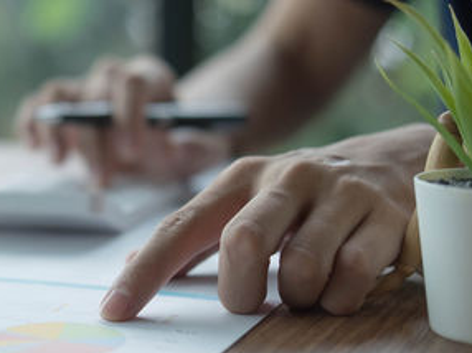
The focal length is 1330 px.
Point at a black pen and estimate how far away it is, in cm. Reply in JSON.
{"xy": [151, 114], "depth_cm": 83.6}
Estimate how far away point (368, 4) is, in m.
0.98
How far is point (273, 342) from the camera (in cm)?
47.5
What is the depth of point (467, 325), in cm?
46.6
